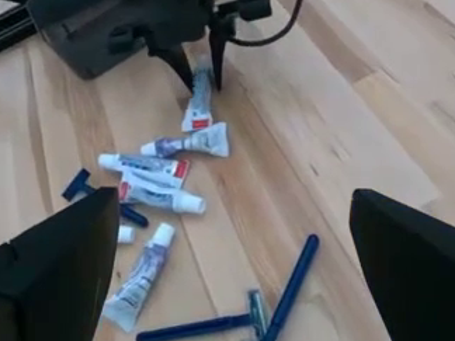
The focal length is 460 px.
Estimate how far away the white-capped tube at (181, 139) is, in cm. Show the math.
True span ≈ 7.8 cm
Endpoints: (156, 139), (226, 139)
Span in the image = 226 - 156 = 70 px
Depth = focal length × true span / span in the image = 460 × 7.8 / 70 = 51.3 cm
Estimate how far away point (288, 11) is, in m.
0.583
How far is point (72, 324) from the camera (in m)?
0.078
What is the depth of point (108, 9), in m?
0.689
